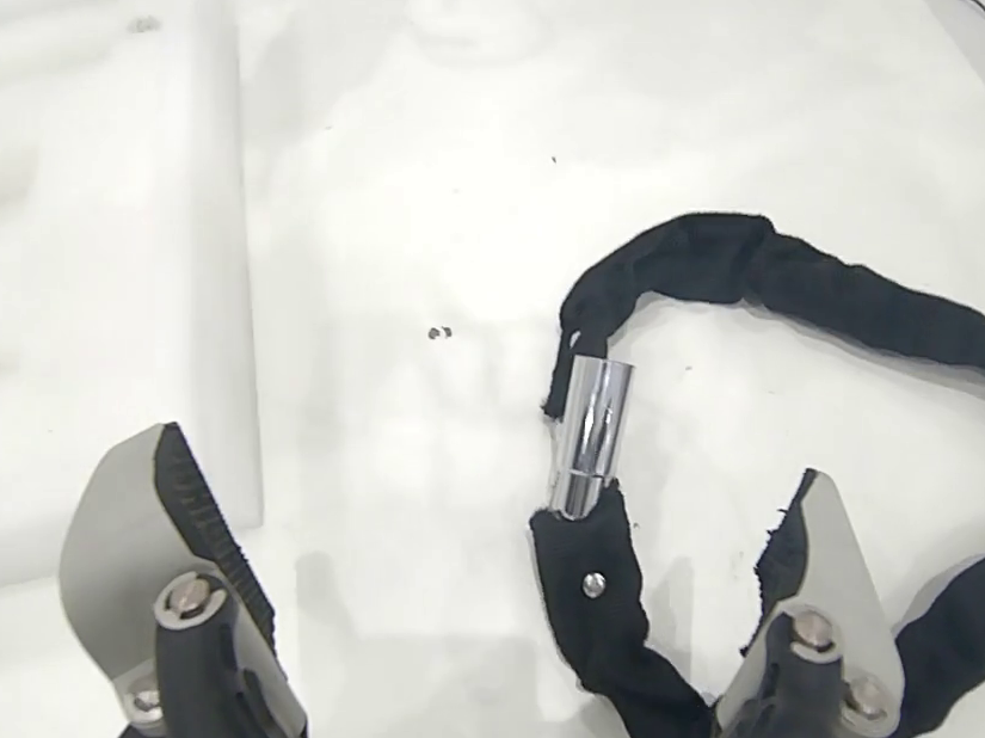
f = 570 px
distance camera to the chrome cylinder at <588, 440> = 6.6 inches
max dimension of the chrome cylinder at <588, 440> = 1.9 inches
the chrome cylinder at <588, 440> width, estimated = 0.8 inches
